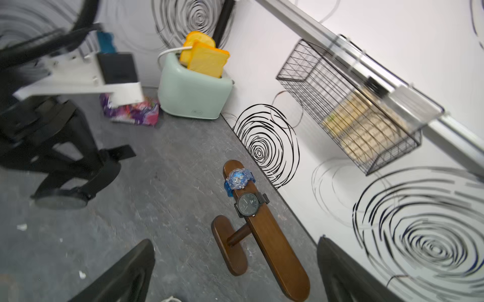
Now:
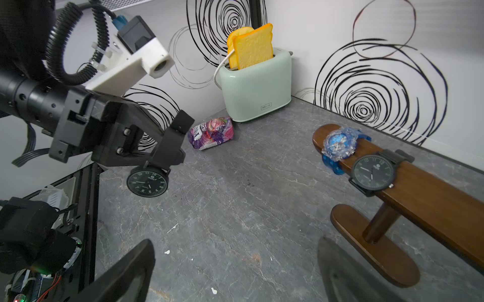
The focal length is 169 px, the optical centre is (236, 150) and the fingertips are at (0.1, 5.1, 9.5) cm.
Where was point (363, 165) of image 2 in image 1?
[245, 198]
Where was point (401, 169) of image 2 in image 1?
[261, 207]
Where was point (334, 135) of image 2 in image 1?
[237, 171]
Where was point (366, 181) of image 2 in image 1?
[243, 208]
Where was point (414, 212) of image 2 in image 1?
[257, 233]
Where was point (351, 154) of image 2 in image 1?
[242, 188]
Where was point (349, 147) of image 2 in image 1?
[242, 183]
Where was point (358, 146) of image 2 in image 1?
[247, 184]
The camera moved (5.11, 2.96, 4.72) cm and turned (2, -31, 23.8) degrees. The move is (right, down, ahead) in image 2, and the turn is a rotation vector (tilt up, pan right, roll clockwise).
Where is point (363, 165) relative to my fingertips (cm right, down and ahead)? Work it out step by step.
Match in image 1: (245, 198)
Lens distortion: small, but non-square pixels can throw off triangulation
Estimated depth ≈ 20.3 cm
Right of the camera = (x - centre x) · depth / focal length = (363 - 236) · 20.3 / 169 = 15.3 cm
Down from the camera = (y - centre y) · depth / focal length = (165 - 150) · 20.3 / 169 = 1.8 cm
Offset = (right, down, depth) - fingertips = (15.3, 1.8, 20.3) - (0.1, 5.1, 9.5) = (15.2, -3.3, 10.8) cm
Would closing now pinch that exact spot? no
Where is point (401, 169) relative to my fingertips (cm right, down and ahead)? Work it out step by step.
Match in image 1: (261, 207)
Lens distortion: small, but non-square pixels can throw off triangulation
Estimated depth ≈ 18.9 cm
Right of the camera = (x - centre x) · depth / focal length = (401 - 236) · 18.9 / 169 = 18.5 cm
Down from the camera = (y - centre y) · depth / focal length = (169 - 150) · 18.9 / 169 = 2.1 cm
Offset = (right, down, depth) - fingertips = (18.5, 2.1, 18.9) - (0.1, 5.1, 9.5) = (18.4, -3.0, 9.4) cm
Would closing now pinch that exact spot? no
